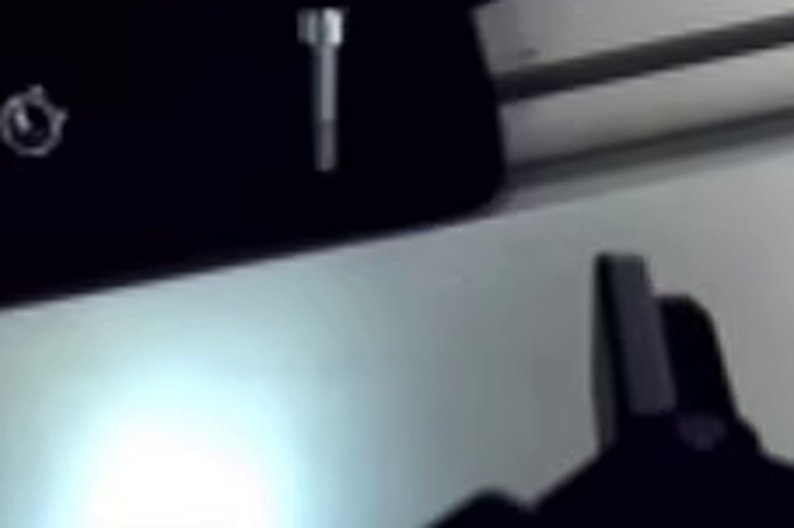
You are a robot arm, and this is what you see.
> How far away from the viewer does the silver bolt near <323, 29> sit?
0.340m.
